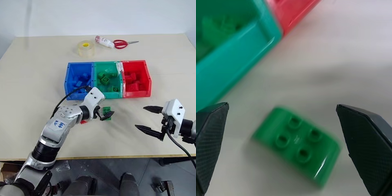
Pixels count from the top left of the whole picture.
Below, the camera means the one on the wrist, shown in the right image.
Input: distance from camera to the green block at (x=299, y=143) in inches? Digits only.
Output: 4.9
Input: Width of the green block at (x=299, y=143) please. (Unit: inches) Digits only.
Output: 1.4
Input: Report the longest visible dimension of the green block at (x=299, y=143). (Unit: inches) Digits only.
Output: 2.6
